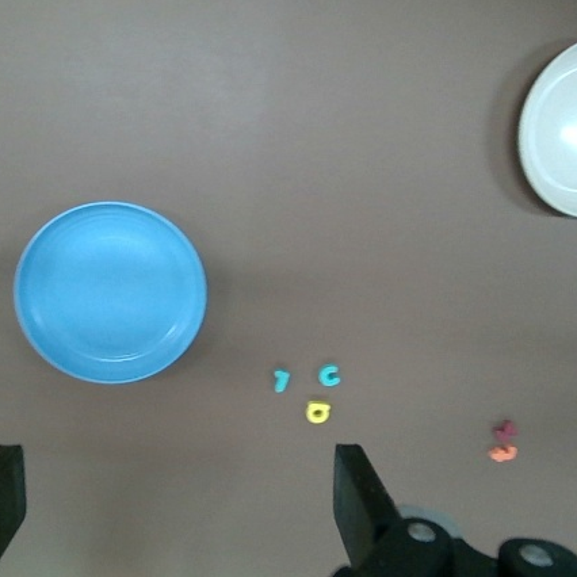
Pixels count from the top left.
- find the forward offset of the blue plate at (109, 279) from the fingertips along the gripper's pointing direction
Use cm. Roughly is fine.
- About 41 centimeters.
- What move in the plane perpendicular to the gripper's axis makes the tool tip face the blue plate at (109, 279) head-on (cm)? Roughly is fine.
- Left 10 centimeters; up 0 centimeters.
